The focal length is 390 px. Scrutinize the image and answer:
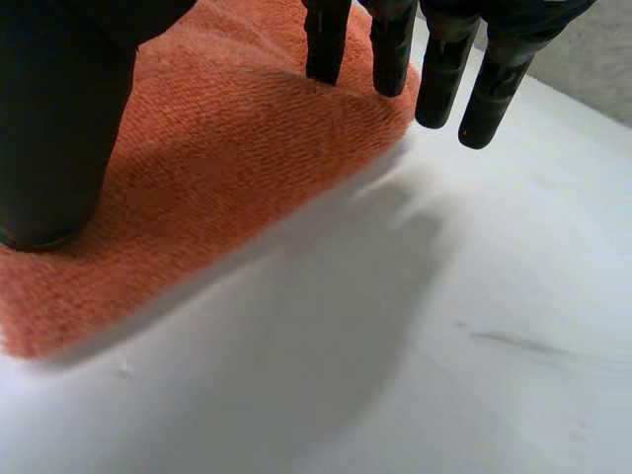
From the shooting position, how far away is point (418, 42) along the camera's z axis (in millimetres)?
471

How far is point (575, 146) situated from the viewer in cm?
35.1

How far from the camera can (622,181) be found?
320 mm

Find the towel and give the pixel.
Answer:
[227, 148]

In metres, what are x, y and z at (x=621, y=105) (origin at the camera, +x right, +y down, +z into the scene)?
(0.396, -0.165, 0.494)

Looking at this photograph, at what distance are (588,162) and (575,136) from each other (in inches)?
2.57

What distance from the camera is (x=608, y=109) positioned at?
0.504 metres

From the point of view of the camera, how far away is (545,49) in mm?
524

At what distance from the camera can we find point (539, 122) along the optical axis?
1.219 ft

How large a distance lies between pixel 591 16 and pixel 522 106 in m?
0.209

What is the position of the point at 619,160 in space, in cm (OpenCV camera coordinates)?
(29.0, -6.9, 36.4)

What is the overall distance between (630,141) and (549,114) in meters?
0.108

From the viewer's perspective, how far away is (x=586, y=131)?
0.405 m

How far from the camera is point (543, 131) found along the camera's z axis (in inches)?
13.90
